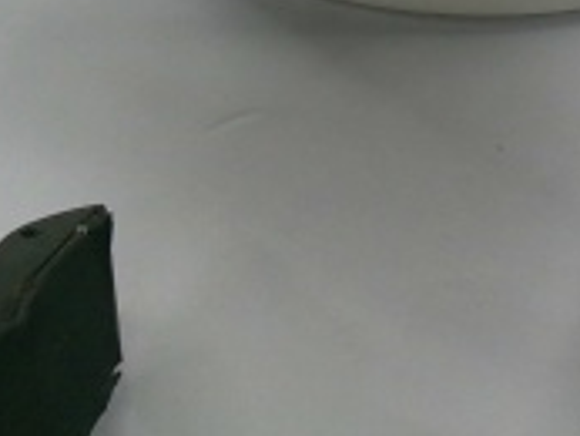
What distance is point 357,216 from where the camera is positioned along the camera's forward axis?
11.9cm

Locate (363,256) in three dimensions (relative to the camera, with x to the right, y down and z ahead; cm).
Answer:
(1.2, 0.6, 11.5)

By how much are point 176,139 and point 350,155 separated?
30 mm

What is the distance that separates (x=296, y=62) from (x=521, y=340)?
2.49 inches

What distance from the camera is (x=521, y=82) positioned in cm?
12.8

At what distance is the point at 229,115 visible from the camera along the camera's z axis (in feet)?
0.42

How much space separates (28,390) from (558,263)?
0.08 m

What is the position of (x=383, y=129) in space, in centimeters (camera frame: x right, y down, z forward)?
(1.7, -1.6, 12.6)

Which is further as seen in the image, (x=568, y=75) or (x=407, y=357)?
(x=568, y=75)

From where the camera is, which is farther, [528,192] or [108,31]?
[108,31]

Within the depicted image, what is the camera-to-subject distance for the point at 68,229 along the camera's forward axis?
0.279 ft

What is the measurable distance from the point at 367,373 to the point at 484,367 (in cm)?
1.7

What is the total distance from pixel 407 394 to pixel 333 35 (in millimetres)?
68

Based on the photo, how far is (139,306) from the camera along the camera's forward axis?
0.12 metres

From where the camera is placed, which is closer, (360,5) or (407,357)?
(407,357)

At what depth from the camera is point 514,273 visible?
112 millimetres

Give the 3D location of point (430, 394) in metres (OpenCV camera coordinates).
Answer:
(0.021, 0.026, 0.105)

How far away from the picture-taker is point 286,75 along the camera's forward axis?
0.13m

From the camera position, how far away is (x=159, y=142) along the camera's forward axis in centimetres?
12.8

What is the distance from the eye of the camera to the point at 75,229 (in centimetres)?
8.5
